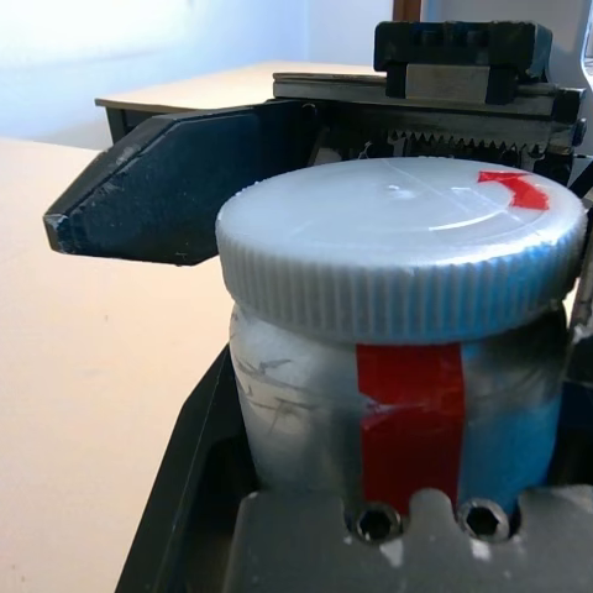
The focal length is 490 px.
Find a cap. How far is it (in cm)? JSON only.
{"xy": [421, 250], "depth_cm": 7.2}
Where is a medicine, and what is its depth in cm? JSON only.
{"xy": [397, 287], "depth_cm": 7.0}
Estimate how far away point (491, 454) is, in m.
0.081
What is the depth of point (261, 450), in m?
0.089
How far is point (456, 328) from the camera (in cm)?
7.2
